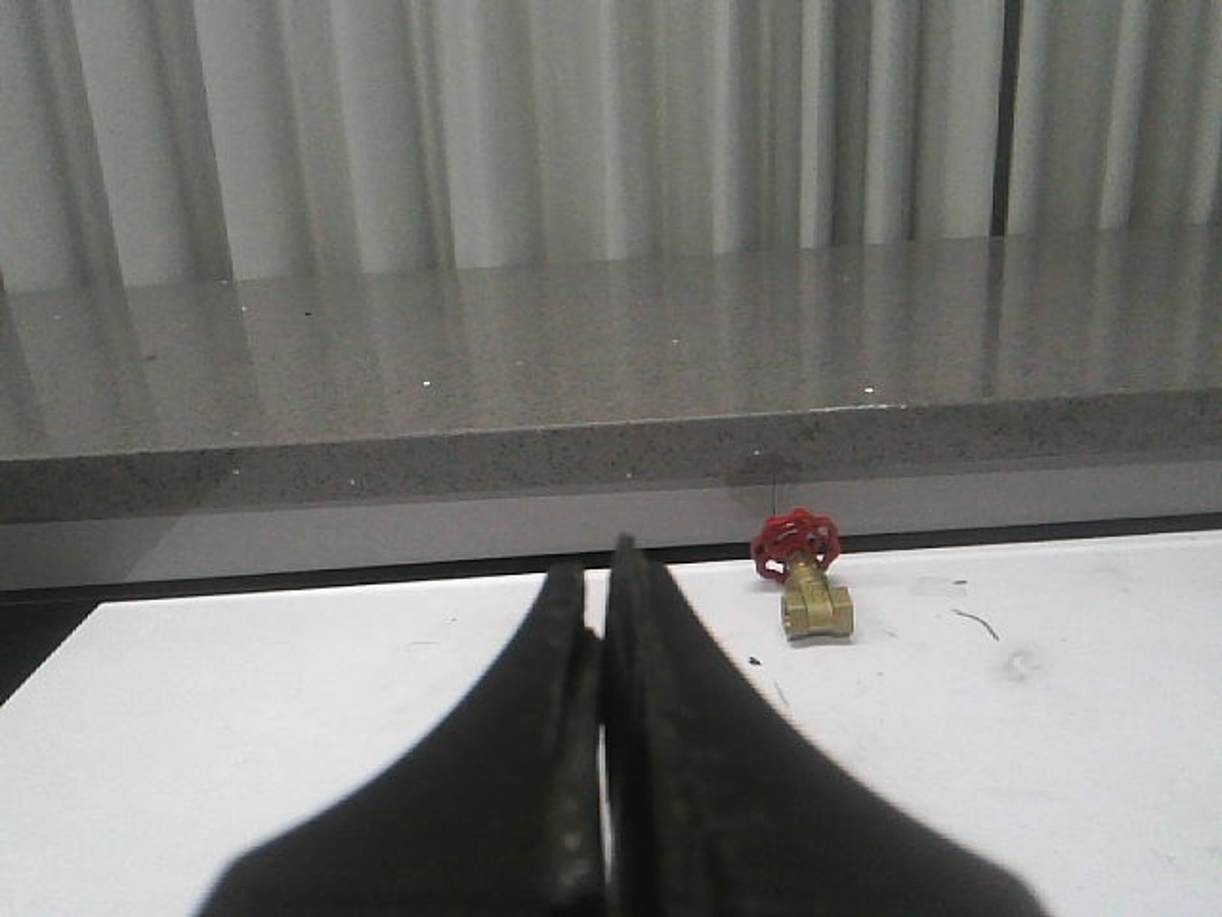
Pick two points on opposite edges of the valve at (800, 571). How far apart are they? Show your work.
Actual size ~ 7.0 cm
Endpoints: (789, 514), (813, 634)
Size in the image = sqrt((813 - 789)**2 + (634 - 514)**2) = 122 px
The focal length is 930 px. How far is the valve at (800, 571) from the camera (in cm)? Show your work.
Depth = focal length * actual size / size in the image = 930 * 7.0 / 122 = 53.4 cm
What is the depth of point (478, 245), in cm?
120.5
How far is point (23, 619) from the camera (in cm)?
56.8
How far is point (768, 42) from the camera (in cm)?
115.1
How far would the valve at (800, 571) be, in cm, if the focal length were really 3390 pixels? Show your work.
Depth = focal length * actual size / size in the image = 3390 * 7.0 / 122 = 194.5 cm
